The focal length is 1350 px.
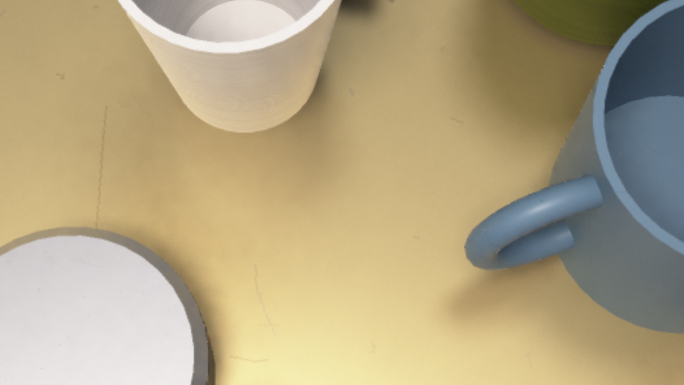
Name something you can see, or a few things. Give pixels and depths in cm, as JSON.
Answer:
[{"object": "can", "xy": [70, 370], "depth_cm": 39.7}]

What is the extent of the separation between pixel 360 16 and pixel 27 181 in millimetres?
128

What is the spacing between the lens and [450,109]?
46.1 cm

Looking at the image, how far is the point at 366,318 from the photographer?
439 millimetres

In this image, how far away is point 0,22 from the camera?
46.9cm

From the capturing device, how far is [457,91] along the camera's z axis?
0.46 metres

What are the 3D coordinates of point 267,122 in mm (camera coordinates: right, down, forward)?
(-25, -23, 450)

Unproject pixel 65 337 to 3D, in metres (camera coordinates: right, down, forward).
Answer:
(-0.082, 0.043, 0.400)

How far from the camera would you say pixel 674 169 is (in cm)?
45.1

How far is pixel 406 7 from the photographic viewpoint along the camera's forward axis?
0.47 m

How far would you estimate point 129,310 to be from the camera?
1.321 ft

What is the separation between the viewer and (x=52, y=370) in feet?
1.30
